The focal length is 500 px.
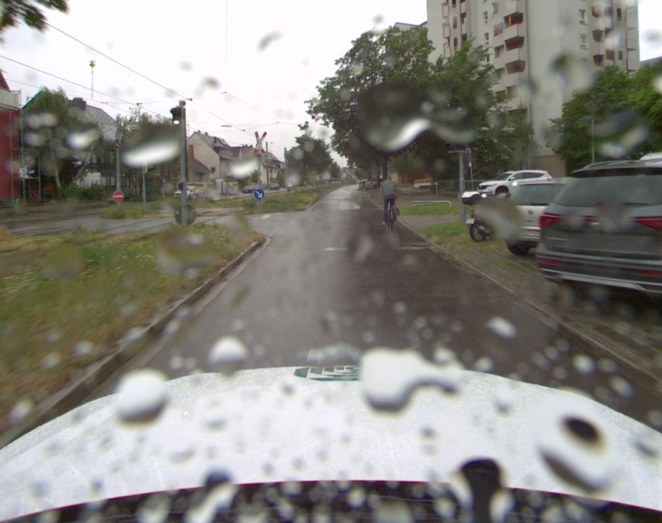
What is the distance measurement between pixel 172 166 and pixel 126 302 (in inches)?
2054

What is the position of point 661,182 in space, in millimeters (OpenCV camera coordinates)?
(3229, -767, 4829)

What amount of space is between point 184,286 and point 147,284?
465 millimetres

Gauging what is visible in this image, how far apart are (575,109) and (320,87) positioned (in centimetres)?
2618

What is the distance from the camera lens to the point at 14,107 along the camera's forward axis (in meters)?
31.6

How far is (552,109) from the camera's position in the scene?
5128 centimetres

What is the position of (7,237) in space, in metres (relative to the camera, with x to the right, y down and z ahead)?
(-10.48, -0.83, 16.26)

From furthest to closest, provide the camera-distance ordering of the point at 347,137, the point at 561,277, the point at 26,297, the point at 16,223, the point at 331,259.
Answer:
1. the point at 347,137
2. the point at 16,223
3. the point at 331,259
4. the point at 26,297
5. the point at 561,277

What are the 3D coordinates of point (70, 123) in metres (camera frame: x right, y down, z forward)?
(-19.80, -10.33, 36.63)

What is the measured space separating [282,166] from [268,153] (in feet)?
15.0

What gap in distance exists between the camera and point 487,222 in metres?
12.0

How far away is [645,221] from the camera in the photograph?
485 centimetres

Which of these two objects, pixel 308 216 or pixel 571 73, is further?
pixel 571 73

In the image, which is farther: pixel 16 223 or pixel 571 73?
pixel 571 73

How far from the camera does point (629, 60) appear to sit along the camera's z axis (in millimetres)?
58266

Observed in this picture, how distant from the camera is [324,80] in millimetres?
40158

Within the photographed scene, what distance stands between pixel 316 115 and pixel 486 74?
51.4ft

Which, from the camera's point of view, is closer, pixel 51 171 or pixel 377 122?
pixel 51 171

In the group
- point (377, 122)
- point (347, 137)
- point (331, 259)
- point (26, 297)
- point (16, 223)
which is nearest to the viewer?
point (26, 297)

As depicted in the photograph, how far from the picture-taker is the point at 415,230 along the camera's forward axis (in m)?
15.2

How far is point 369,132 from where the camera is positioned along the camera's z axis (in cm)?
4273

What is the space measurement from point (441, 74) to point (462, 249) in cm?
3433

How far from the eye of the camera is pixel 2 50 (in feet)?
12.9
